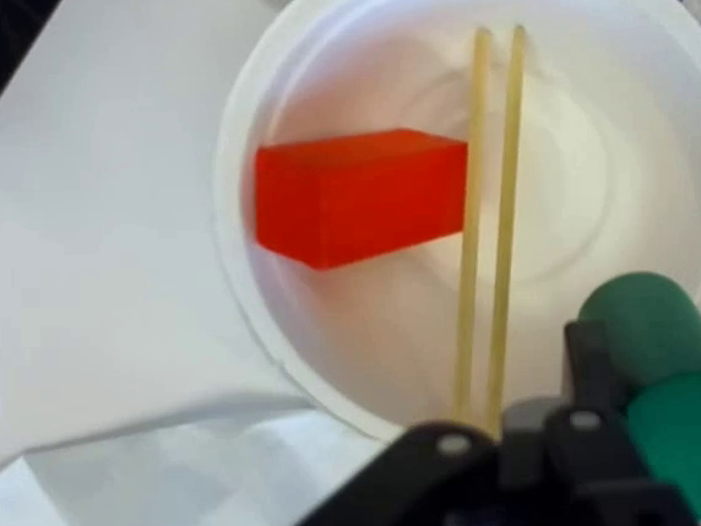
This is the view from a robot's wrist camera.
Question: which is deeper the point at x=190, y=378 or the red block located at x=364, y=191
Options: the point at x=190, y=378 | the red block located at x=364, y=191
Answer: the point at x=190, y=378

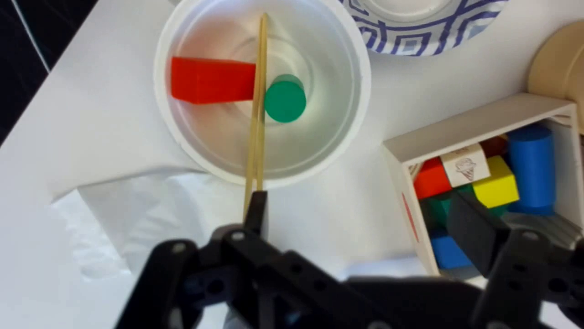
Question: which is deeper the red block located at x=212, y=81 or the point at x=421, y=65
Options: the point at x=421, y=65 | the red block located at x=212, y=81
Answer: the point at x=421, y=65

